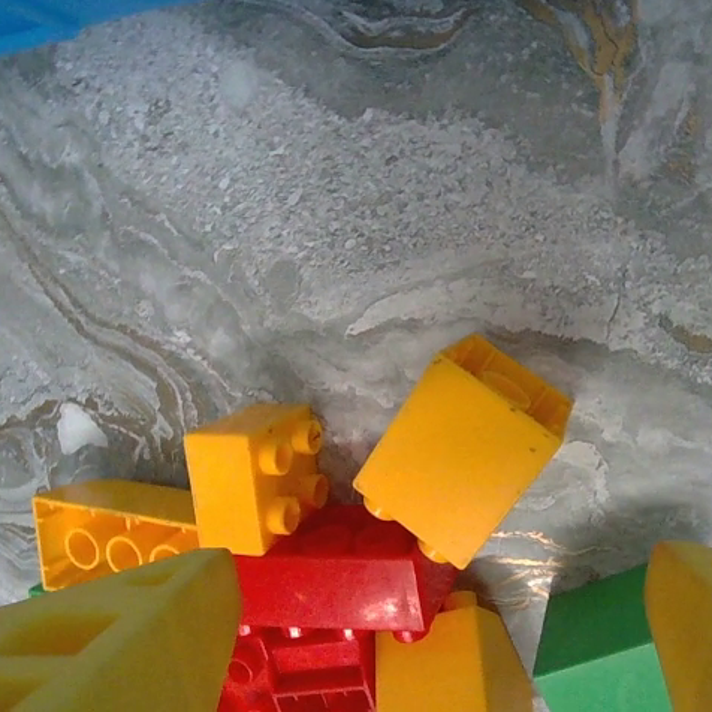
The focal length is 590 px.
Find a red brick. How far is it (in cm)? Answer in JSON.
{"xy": [331, 578], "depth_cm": 13.9}
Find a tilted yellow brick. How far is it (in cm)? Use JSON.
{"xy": [462, 447], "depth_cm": 12.3}
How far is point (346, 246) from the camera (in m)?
0.157
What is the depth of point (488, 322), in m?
0.149
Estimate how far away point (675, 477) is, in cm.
14.2
